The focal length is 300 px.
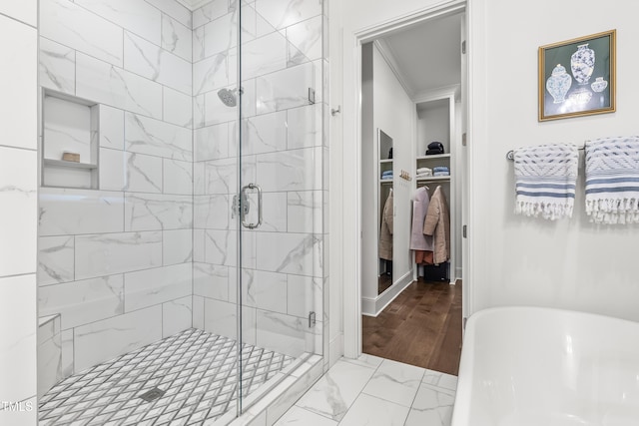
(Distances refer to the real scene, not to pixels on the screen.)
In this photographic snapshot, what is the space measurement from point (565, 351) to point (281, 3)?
2.47 meters

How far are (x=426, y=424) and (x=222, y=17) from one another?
9.74 feet

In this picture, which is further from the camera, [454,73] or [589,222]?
[454,73]

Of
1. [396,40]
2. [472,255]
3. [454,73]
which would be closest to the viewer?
[472,255]

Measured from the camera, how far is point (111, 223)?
2.02 meters

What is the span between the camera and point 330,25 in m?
2.08

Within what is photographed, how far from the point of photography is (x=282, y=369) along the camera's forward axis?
1.77 meters

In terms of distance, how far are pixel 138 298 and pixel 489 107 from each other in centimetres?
258

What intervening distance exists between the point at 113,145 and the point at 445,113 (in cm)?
433

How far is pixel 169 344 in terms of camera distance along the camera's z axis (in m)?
2.19

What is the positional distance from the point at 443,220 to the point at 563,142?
8.83 ft

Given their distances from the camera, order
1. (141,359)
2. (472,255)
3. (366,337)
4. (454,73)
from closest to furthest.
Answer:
(472,255) < (141,359) < (366,337) < (454,73)

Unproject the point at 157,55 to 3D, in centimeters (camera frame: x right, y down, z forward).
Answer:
(-122, -118, 227)

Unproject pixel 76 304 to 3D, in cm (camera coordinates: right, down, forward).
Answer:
(-148, 56, 184)

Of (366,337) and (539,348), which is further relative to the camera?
(366,337)

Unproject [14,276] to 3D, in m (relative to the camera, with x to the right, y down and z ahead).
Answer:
(-0.68, 0.14, 0.67)

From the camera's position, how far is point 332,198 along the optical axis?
2.09 metres

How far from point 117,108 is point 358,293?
81.3 inches

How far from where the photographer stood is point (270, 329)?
6.28ft

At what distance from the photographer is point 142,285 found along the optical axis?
2189mm

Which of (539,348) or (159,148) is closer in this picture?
(539,348)

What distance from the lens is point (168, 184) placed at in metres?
2.31

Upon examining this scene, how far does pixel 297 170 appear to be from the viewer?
2.00 m
